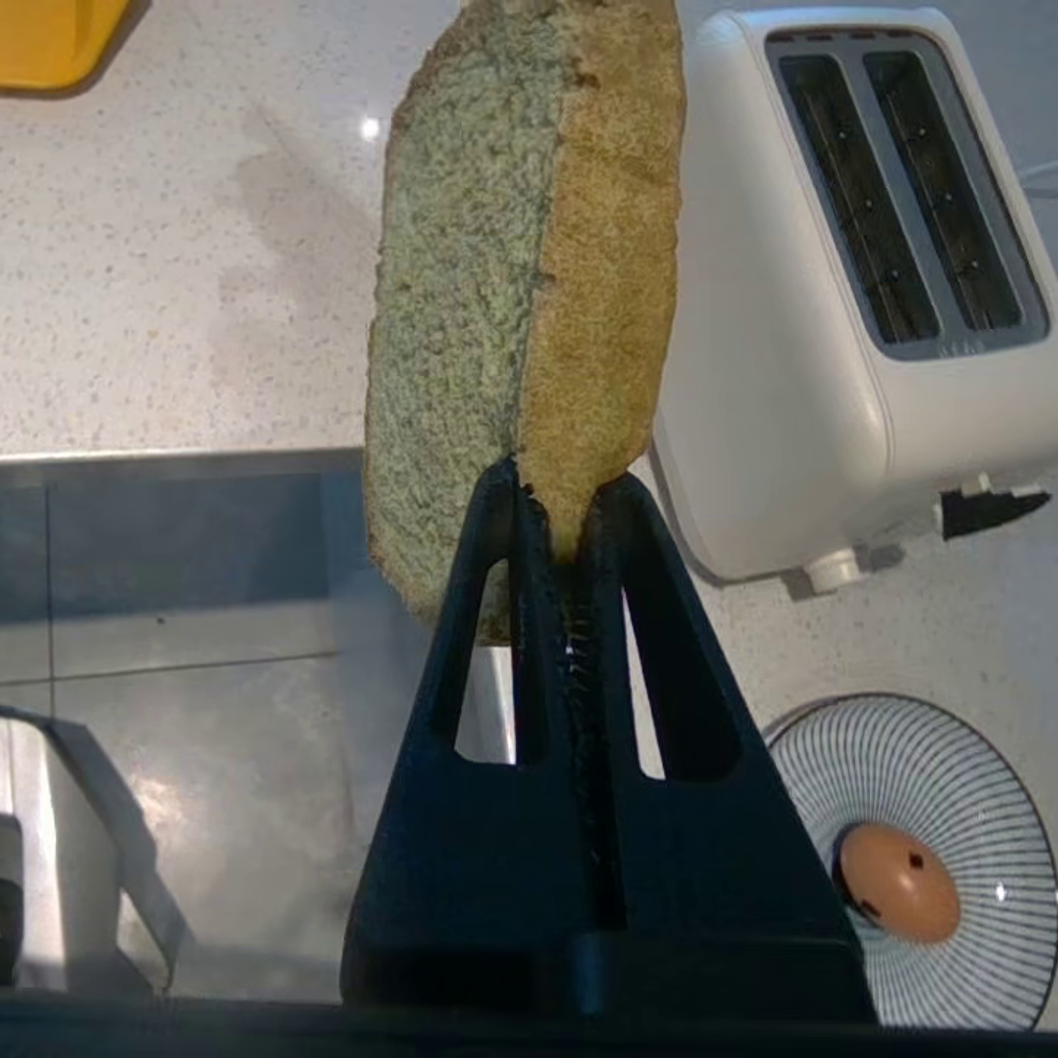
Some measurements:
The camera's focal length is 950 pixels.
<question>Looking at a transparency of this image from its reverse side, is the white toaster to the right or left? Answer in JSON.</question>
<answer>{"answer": "left"}</answer>
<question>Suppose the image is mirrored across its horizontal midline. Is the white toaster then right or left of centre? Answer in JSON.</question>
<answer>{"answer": "right"}</answer>
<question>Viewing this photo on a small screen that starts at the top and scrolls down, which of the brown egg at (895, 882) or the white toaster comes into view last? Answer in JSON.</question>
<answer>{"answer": "the brown egg"}</answer>
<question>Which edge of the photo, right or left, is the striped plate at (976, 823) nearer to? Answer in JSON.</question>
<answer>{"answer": "right"}</answer>
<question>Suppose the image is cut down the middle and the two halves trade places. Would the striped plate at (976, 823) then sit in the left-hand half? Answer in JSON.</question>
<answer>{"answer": "yes"}</answer>
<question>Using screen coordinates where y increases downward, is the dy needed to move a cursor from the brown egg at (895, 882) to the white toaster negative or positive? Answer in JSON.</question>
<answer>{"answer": "negative"}</answer>
